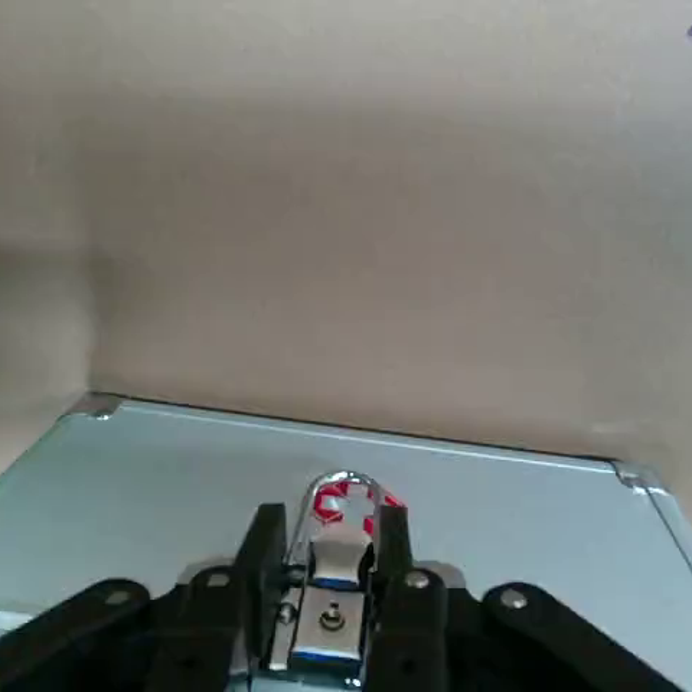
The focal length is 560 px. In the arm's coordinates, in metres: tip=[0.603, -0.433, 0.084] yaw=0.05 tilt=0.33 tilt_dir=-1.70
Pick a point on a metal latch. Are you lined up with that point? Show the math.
Metal latch: pixel (336, 597)
Going straight down, the gripper lands at: (334, 535)
Gap right in the picture ≈ 0.003 m
Gap up in the picture ≈ -0.002 m
Picture right, in the arm's axes = (cos(yaw), sin(yaw)) = (cos(0.05), sin(0.05)) = (0.999, 0.050)
Picture up, in the arm's axes = (-sin(yaw), cos(yaw)) = (-0.050, 0.999)
Move = gap right * picture right + gap up * picture up = 0.003 * (0.999, 0.050) + (-0.002) * (-0.050, 0.999) = (0.003, -0.002) m
Target = tip + move = (0.603, -0.433) + (0.003, -0.002) = (0.606, -0.435) m
Distance to move = sqrt(0.003^2 + (-0.002)^2) = 0.004 m
Lined up (within 0.02 m)? 0.004 < 0.02, so yes
